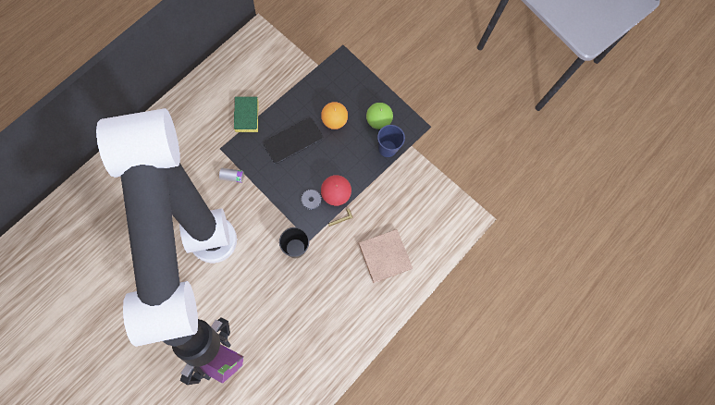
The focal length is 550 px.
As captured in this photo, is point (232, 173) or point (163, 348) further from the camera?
point (232, 173)

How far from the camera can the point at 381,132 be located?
150.5 centimetres

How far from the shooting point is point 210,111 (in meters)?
1.561

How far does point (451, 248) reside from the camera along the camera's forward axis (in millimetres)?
1501

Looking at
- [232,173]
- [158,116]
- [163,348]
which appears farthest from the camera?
[232,173]

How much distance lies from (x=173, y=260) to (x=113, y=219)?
650 mm

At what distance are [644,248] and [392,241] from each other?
4.522ft

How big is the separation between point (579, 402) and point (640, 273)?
0.590 meters

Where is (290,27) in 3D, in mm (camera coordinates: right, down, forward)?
(-301, -791, 2469)

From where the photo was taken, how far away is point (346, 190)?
1.454 meters

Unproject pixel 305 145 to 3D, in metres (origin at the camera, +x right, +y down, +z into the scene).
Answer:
(-0.146, -0.161, 1.543)

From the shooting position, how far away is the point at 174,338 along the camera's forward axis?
957mm

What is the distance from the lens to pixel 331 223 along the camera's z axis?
1.488 m

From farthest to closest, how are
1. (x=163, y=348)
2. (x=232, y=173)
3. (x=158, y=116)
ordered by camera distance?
(x=232, y=173), (x=163, y=348), (x=158, y=116)

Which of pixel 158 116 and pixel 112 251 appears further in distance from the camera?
pixel 112 251

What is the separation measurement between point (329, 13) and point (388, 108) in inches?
45.75

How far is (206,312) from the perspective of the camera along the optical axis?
55.52 inches

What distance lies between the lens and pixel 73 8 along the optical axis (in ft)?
7.941

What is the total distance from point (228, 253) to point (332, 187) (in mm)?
324

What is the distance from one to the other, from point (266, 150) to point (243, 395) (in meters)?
0.653

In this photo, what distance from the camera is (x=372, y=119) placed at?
1.528 meters

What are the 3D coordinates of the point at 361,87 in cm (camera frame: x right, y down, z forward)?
(1.1, -33.9, 161.3)
